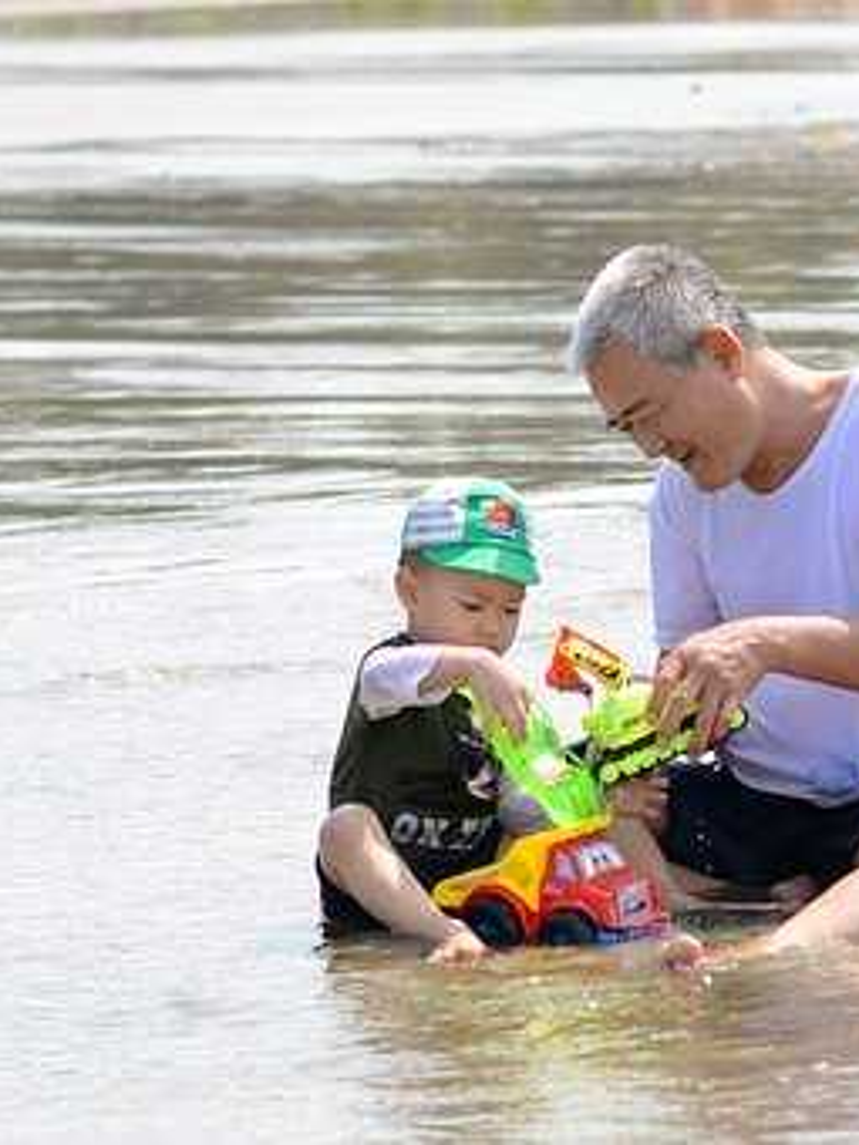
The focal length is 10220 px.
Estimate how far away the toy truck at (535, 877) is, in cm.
1443.0
